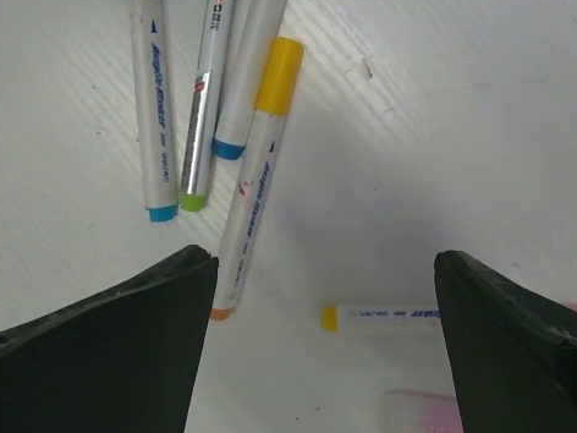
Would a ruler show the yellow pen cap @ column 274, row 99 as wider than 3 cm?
no

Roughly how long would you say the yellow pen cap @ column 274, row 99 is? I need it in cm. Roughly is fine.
~3 cm

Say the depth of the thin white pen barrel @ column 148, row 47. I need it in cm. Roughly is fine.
~19 cm

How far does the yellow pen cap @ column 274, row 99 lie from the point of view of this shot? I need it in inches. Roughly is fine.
~8 in

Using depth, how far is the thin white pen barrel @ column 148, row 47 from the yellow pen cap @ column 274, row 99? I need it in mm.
~54 mm

